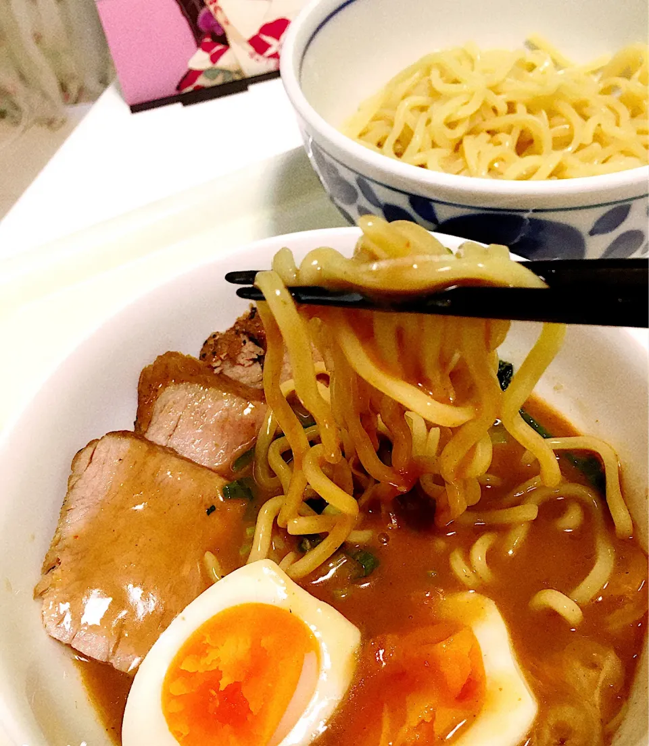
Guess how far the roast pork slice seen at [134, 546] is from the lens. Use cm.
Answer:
24.7 centimetres
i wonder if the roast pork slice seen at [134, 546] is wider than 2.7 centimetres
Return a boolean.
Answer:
true
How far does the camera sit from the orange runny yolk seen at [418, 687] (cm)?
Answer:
22.3 centimetres
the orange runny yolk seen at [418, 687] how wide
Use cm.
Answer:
2.8 centimetres
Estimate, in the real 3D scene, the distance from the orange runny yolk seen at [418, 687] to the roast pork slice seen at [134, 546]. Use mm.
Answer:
79 millimetres
